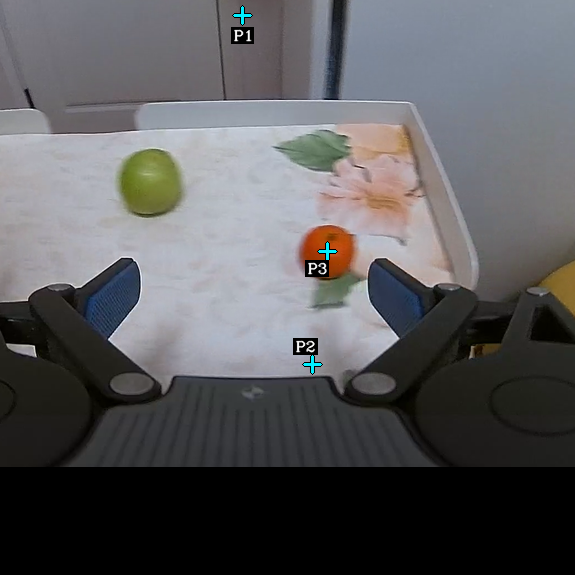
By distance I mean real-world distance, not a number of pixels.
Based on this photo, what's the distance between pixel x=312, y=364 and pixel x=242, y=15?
44.2 inches.
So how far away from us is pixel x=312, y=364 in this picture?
10.0 inches.
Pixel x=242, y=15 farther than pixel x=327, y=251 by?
32.2 inches.
